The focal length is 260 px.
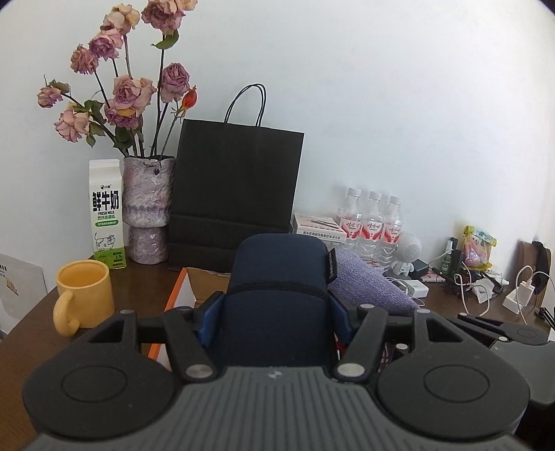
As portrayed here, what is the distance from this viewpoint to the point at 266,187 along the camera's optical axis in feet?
1.701

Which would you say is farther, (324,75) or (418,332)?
(324,75)

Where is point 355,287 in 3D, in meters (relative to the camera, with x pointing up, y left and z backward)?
(-0.040, -0.057, -0.179)

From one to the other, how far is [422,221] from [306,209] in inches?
14.55

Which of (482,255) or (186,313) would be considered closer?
(186,313)

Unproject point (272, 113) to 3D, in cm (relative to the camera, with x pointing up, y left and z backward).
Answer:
(28.4, 0.8, -57.9)

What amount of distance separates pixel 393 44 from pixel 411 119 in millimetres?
234

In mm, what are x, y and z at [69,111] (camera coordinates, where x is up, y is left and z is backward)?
(222, 380, -323)

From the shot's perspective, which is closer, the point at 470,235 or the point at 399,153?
the point at 399,153

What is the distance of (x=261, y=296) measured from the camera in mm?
121

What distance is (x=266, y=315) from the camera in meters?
0.114

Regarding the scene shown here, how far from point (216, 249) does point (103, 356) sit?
1.637ft

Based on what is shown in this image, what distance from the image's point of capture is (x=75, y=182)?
56.7 cm

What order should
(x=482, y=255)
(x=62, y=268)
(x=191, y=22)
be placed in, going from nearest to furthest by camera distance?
(x=62, y=268) → (x=191, y=22) → (x=482, y=255)

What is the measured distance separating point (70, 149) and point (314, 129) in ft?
2.245

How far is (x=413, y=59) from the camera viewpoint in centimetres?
55.2

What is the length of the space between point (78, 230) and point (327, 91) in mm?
794

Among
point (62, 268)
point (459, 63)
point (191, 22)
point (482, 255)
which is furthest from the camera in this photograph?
point (482, 255)

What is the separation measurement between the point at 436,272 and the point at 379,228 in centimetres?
29.5

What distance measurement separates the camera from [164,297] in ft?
1.457

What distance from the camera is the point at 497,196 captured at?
70.2 centimetres

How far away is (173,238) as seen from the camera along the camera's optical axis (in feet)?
1.753

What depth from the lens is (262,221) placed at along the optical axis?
53.7cm
